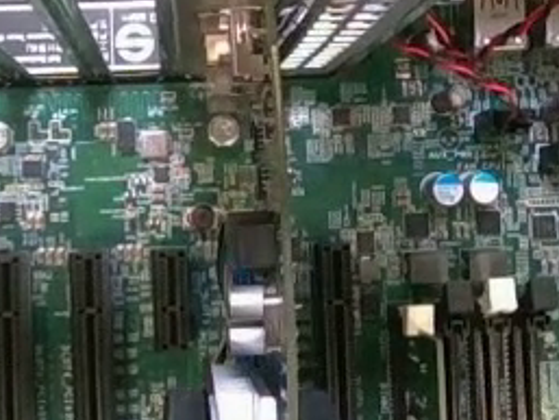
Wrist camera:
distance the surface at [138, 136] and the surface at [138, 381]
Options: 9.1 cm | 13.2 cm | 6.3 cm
6.3 cm
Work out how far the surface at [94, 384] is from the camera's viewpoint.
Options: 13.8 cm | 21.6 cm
21.6 cm
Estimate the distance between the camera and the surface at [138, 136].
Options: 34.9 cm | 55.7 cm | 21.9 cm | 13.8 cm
21.9 cm
